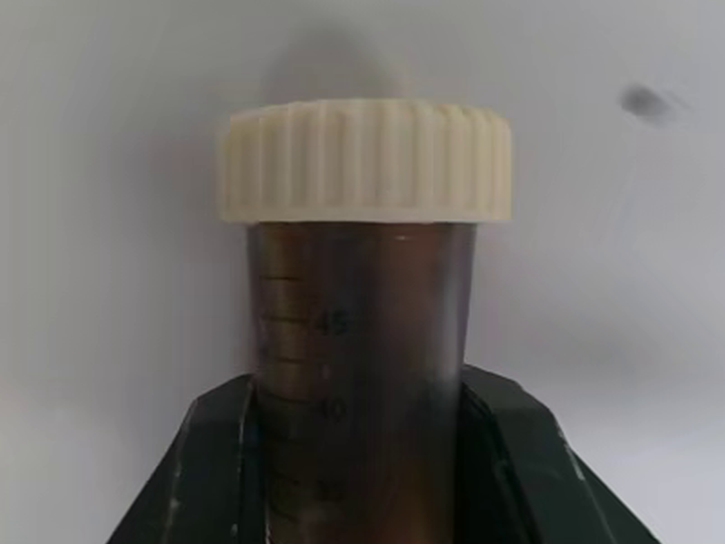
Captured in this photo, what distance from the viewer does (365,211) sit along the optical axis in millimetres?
74

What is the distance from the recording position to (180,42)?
0.339 ft

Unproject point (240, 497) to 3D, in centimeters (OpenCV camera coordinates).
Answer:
(-1.1, 2.1, 6.5)

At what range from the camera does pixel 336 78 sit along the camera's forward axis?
0.349 ft

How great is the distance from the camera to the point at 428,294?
78 millimetres

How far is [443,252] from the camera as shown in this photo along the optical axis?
0.260 feet

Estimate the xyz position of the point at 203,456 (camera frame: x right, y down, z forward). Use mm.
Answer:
(-16, 19, 70)

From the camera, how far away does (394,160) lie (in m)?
0.074

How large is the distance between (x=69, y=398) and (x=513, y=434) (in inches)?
2.79

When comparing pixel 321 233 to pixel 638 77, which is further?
pixel 638 77

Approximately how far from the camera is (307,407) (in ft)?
0.256

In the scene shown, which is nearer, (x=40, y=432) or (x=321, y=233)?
(x=321, y=233)

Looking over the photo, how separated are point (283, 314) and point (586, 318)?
0.163 feet

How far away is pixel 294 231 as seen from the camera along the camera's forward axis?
0.252ft

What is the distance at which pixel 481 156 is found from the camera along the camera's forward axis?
7.9 cm

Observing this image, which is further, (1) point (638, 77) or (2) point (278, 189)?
(1) point (638, 77)

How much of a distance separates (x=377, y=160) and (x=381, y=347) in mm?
19

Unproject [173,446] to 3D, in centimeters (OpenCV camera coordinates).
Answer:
(-2.0, 1.8, 7.2)

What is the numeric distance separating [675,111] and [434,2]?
0.125ft

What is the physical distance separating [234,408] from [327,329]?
0.015 m

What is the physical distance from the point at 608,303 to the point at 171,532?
72 mm
